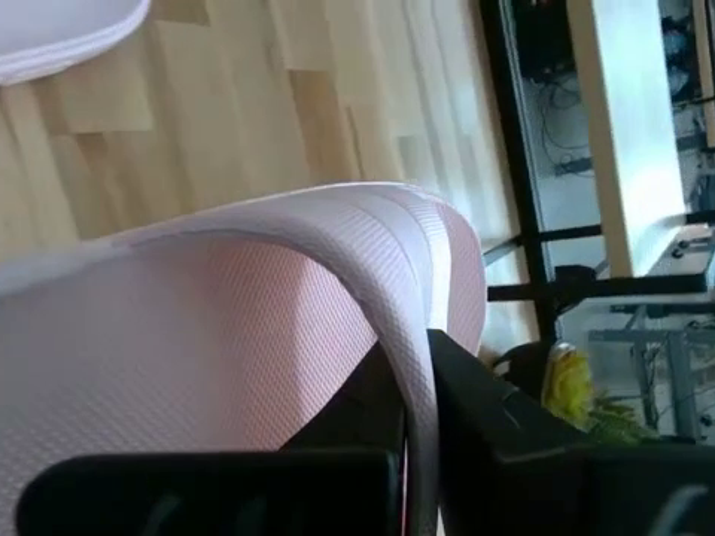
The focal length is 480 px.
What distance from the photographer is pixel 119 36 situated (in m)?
0.186

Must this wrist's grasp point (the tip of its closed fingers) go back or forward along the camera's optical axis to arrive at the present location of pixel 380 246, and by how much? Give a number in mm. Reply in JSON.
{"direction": "back", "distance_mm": 21}

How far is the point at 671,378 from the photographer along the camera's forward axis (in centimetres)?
296.7

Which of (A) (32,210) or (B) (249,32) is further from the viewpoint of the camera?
(B) (249,32)

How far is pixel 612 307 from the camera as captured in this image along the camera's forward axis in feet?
11.454

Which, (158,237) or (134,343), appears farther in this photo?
(134,343)

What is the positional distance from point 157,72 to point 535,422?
0.223 meters

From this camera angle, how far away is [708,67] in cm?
241.4

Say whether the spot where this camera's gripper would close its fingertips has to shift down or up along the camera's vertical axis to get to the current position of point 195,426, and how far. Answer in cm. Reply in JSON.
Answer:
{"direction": "down", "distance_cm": 2.2}

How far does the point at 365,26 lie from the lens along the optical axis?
1.097 ft

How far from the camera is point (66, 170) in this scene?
7.46 inches

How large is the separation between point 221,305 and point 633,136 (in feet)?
0.891

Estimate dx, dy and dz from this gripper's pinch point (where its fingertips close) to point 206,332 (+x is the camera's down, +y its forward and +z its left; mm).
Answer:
(-2, 16, 52)

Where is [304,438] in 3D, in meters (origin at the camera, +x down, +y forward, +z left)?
(0.022, 0.062, 0.007)

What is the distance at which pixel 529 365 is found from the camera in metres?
0.389

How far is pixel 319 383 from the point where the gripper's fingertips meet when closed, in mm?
49

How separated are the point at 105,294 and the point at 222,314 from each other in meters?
0.029

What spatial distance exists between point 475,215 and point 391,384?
1.240 feet

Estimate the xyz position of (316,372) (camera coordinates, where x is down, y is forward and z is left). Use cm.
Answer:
(3.2, 14.7, 1.2)

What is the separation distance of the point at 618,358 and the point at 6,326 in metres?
3.586

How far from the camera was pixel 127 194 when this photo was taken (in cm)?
20.6

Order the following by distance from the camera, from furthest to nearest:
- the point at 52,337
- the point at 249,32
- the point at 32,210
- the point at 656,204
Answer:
the point at 656,204, the point at 249,32, the point at 32,210, the point at 52,337

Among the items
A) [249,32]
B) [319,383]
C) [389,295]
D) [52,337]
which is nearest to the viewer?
[389,295]

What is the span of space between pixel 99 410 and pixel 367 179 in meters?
0.243

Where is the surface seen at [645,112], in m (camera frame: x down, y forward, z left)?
(-0.103, 0.312, -0.192)

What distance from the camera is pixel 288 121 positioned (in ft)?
0.905

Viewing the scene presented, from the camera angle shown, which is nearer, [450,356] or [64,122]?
[450,356]
